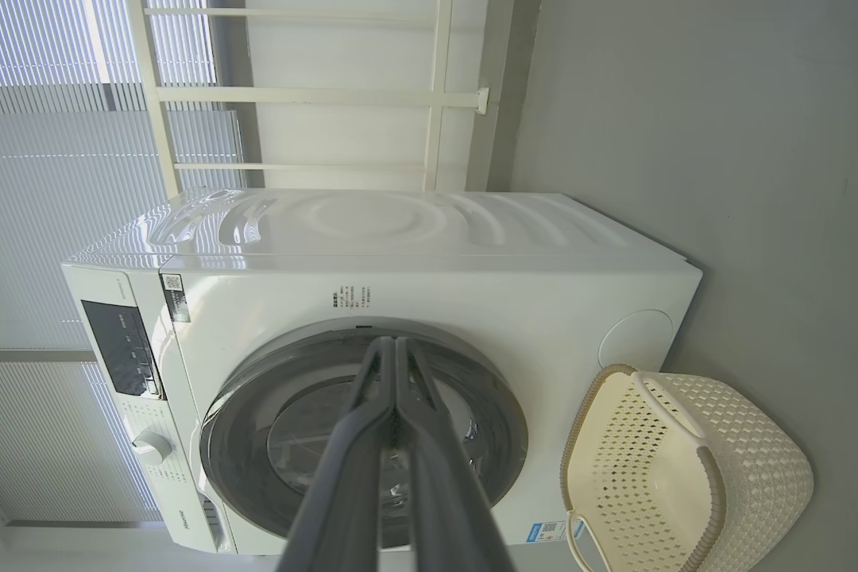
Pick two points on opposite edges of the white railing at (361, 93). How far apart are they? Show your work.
True span ≈ 89.0 cm
Edges: (146, 98), (488, 91)
Span in pixels = √((488 - 146)² + (98 - 91)²) = 342 px
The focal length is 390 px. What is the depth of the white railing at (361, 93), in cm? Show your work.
Depth = focal length × true span / span in pixels = 390 × 89.0 / 342 = 101.5 cm
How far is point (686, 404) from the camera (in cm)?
39.0
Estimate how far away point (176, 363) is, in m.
0.497
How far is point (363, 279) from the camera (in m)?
0.450
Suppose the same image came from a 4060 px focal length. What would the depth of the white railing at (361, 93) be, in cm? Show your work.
Depth = focal length × true span / span in pixels = 4060 × 89.0 / 342 = 1056.5 cm
